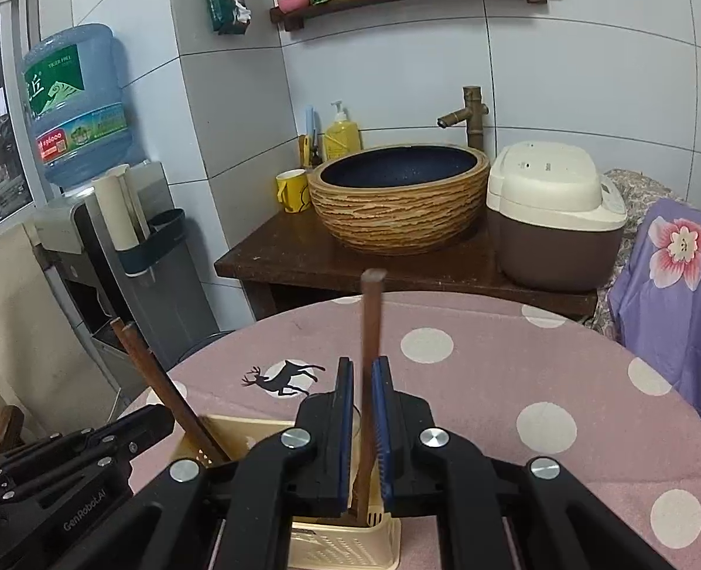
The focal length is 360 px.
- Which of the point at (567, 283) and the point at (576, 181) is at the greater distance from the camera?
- the point at (567, 283)
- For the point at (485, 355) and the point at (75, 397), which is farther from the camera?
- the point at (75, 397)
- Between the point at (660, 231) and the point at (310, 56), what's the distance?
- ~97.1 cm
